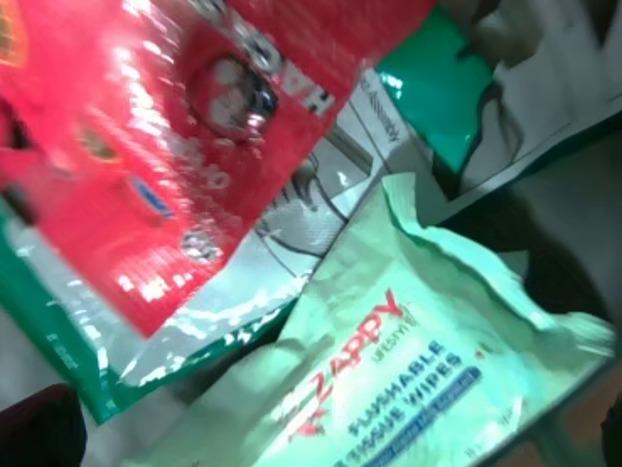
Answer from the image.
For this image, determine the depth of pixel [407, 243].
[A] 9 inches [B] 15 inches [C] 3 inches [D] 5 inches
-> [D] 5 inches
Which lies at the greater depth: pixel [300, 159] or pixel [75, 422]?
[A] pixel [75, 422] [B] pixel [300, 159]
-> [B] pixel [300, 159]
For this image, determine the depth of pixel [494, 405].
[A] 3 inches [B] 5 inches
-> [B] 5 inches
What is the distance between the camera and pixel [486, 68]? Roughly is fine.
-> 5 inches
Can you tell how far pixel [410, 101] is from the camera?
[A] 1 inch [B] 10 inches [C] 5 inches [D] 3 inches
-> [C] 5 inches
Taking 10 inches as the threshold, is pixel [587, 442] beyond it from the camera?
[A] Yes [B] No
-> [B] No
